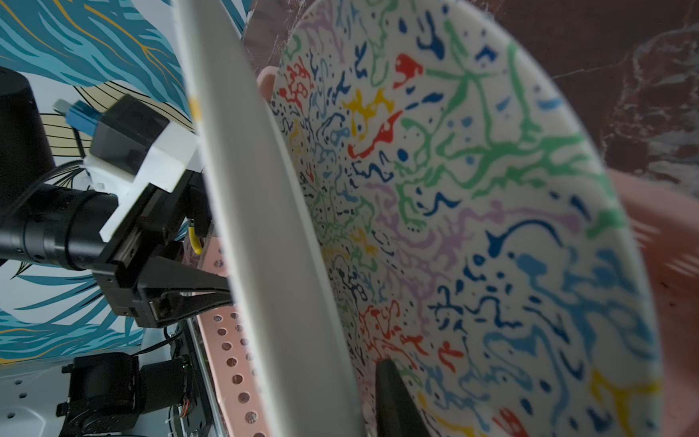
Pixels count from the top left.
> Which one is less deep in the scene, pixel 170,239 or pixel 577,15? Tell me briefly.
The closer one is pixel 577,15.
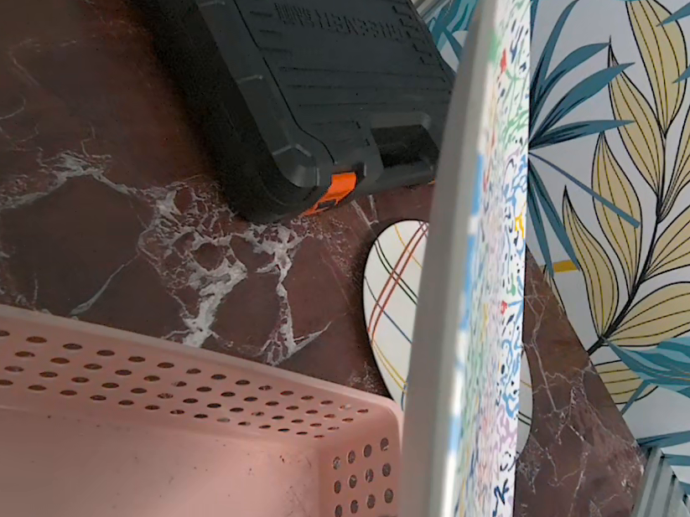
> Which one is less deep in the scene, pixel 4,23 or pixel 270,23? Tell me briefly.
The closer one is pixel 4,23.
